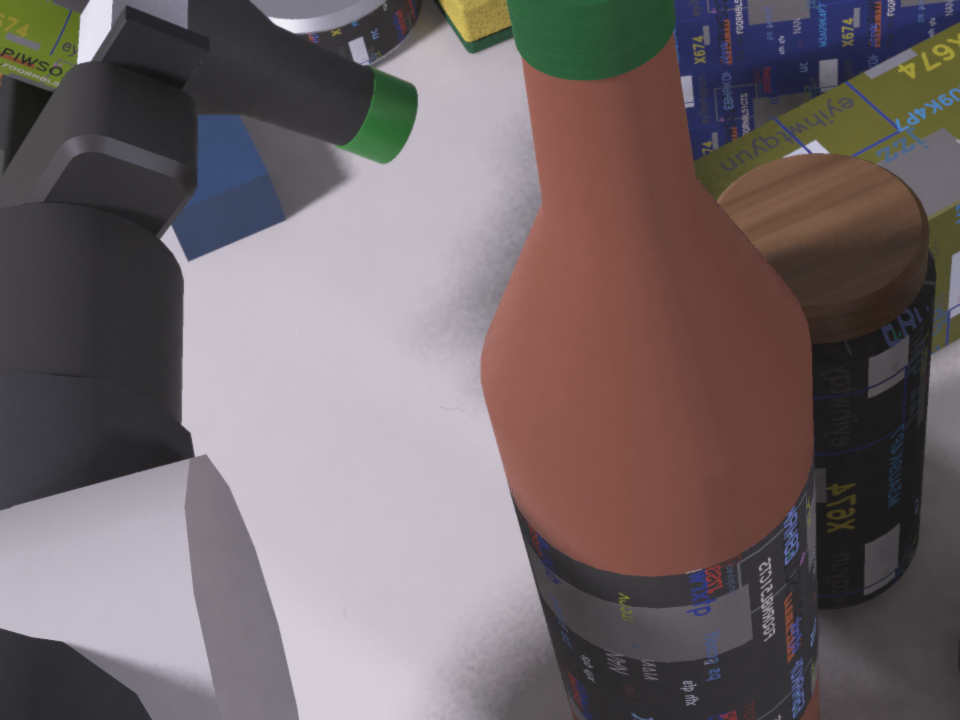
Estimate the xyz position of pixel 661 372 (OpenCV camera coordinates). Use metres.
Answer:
(0.038, 0.003, 0.346)

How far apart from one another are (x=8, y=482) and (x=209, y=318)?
29.6cm

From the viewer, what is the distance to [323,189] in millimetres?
702

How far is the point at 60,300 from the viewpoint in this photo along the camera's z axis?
0.41 m

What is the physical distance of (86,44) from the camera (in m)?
0.46

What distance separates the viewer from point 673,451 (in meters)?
0.35

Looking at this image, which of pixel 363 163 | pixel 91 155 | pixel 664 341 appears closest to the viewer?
pixel 664 341

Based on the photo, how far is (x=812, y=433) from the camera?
39.6cm

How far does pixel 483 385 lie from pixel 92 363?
97 mm

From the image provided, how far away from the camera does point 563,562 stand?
15.75 inches

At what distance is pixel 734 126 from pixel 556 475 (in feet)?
1.03

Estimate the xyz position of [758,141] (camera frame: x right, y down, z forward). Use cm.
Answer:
(9.6, -7.5, 57.2)

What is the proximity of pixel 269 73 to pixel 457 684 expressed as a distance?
208 millimetres

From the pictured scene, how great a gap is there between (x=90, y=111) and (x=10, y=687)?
0.544 feet

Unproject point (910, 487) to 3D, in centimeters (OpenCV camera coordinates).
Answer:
(12.9, 3.8, 50.1)

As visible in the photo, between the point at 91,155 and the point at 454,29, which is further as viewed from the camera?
the point at 454,29

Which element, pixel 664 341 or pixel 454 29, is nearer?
pixel 664 341

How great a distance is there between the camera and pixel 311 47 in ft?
1.81

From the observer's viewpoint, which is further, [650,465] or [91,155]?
[91,155]

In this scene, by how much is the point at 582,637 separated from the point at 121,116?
0.585ft

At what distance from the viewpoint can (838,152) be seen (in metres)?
0.56

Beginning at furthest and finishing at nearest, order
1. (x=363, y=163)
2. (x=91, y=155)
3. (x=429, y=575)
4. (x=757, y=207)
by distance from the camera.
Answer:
(x=363, y=163)
(x=429, y=575)
(x=757, y=207)
(x=91, y=155)

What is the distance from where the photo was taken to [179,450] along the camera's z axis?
41.1 centimetres
